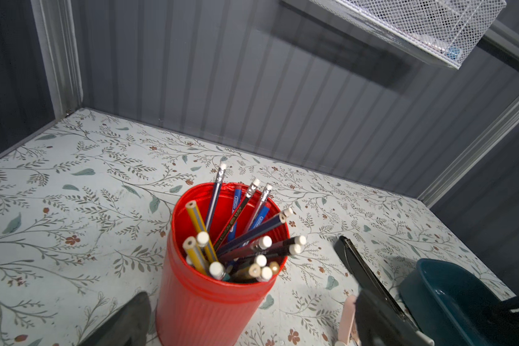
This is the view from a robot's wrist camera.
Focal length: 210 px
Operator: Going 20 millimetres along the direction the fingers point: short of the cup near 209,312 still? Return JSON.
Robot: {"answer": true}
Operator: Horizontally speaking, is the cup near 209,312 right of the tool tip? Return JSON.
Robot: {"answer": false}
